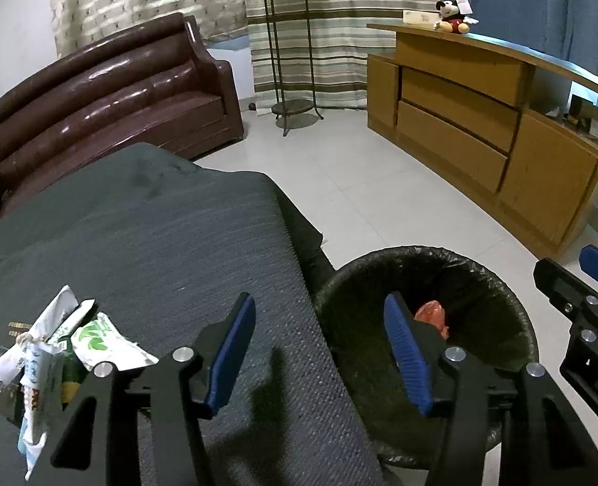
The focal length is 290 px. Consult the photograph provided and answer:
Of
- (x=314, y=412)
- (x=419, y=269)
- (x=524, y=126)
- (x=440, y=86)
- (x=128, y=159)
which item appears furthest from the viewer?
(x=440, y=86)

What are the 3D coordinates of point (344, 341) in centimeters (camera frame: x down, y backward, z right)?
(10.7, -29.4, 4.7)

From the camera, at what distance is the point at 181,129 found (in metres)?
1.428

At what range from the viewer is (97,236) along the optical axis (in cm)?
23.4

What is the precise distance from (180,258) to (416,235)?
0.920 meters

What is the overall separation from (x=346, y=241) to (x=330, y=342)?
74.0cm

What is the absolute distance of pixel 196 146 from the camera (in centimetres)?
153.9

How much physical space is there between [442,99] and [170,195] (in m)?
1.119

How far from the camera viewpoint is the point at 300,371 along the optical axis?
0.430 ft

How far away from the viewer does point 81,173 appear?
0.400m

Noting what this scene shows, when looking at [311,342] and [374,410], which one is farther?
[374,410]

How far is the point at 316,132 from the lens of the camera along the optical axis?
165.2 centimetres

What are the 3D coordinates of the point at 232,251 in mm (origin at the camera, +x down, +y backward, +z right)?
(6, -196, -47)

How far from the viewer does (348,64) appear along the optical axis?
1623 mm

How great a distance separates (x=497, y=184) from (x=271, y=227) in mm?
1010

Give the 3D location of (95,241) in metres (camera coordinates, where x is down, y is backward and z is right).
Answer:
(0.001, -0.229, -0.201)

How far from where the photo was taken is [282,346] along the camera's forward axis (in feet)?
0.467

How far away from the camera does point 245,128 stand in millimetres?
1850

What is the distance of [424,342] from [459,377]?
0.019 meters

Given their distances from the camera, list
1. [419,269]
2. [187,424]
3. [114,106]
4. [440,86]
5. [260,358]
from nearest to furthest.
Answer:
[187,424] → [260,358] → [419,269] → [440,86] → [114,106]

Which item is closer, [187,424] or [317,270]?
[187,424]

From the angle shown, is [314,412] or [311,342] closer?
[314,412]

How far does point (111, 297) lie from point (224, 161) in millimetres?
1473
